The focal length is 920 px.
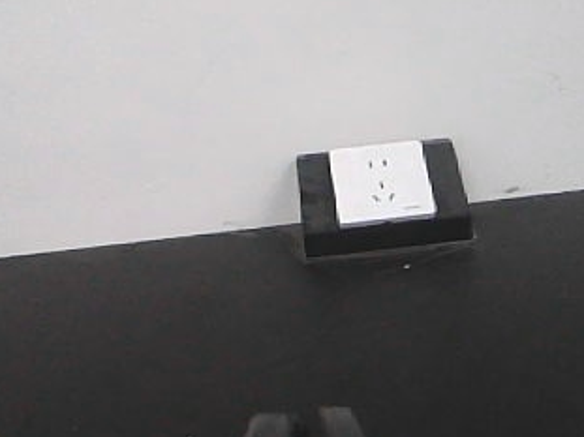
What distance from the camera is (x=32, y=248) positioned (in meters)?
0.877

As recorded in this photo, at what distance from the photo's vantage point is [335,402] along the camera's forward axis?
0.576 metres

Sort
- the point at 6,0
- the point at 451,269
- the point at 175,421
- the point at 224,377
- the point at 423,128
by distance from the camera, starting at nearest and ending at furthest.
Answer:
the point at 175,421 < the point at 224,377 < the point at 451,269 < the point at 6,0 < the point at 423,128

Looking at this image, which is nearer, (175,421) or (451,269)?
(175,421)

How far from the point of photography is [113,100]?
830 mm

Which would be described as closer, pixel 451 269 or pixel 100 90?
pixel 451 269

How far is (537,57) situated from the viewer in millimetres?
826

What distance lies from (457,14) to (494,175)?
155mm

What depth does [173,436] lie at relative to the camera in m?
0.562

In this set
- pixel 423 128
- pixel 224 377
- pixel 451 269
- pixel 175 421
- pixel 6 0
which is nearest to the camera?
pixel 175 421

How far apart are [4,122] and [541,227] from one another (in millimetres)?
483

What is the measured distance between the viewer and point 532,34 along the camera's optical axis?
81.8 cm

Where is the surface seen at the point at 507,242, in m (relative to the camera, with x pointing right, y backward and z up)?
(0.181, -0.775, -0.021)

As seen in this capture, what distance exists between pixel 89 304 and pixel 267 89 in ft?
0.812

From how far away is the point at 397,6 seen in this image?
2.647ft

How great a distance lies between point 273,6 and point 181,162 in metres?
0.164

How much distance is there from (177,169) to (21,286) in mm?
173

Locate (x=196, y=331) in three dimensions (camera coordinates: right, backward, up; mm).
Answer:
(-72, -691, -85)

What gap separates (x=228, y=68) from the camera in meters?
0.822

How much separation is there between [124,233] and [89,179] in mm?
62

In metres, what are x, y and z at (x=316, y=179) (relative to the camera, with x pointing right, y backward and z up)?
(0.022, -0.818, 0.035)

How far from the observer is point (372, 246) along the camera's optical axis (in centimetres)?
79.0

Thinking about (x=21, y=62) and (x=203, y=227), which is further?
(x=203, y=227)
